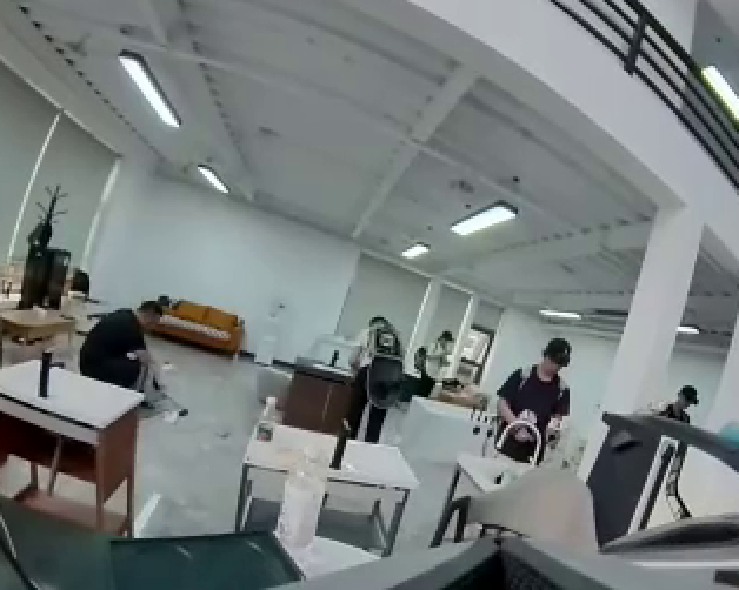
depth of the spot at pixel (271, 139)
4.033 m
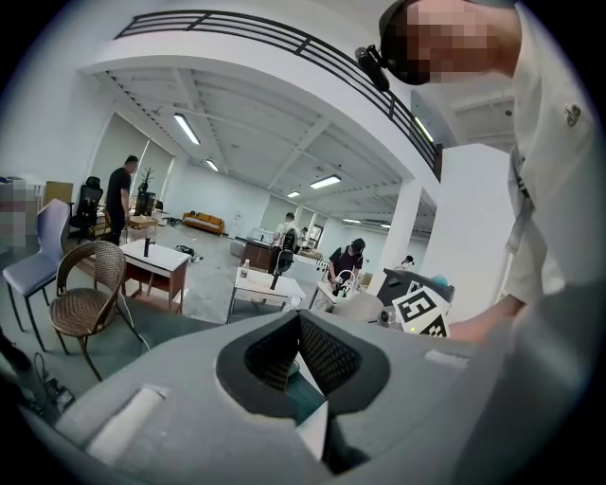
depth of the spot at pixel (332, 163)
2.670 m
